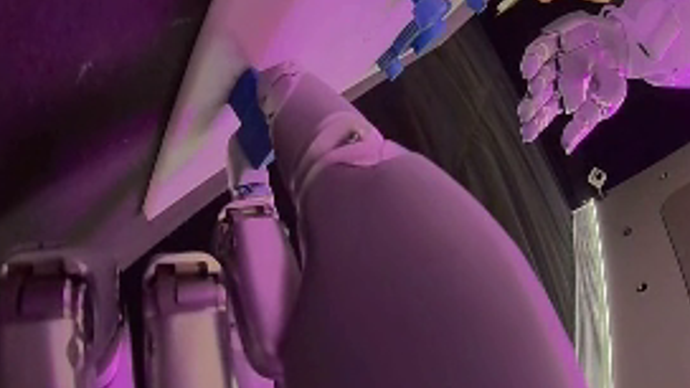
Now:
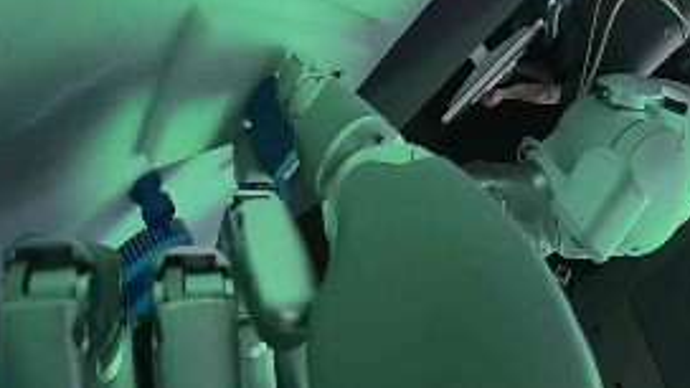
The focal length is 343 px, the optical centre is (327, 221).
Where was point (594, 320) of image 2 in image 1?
[625, 223]
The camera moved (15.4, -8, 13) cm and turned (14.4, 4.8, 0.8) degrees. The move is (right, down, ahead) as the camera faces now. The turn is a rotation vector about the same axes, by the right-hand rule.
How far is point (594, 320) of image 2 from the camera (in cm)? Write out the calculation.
Same point in image 1: (625, 223)
Lens distortion: too large to triangulate
Estimated depth ≈ 216.4 cm
